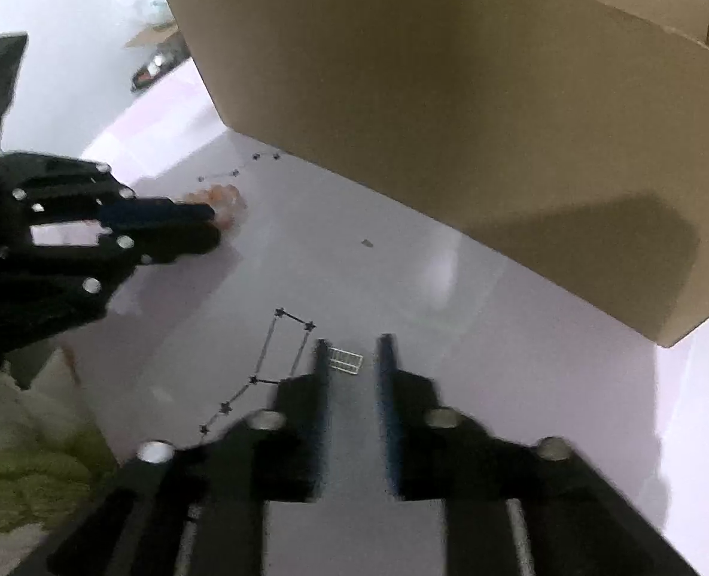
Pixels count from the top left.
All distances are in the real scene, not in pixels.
What's the distance between point (519, 32) and point (551, 266)?
Answer:
Just about 3.6 inches.
What's the distance between point (592, 403) and point (539, 192)?
Answer:
Just about 3.1 inches.
What's the distance between point (141, 490) and point (334, 260)?
Answer:
Just about 4.9 inches.
If I'm looking through this camera, how far away is point (519, 32)?
Answer:
About 2.6 inches.
Ranking point (334, 260) and point (539, 192) by distance from the camera, which comes out farther?
Answer:
I'd go with point (334, 260).
What's the z-distance of point (141, 490) from the camera?
Answer:
2.2 inches.
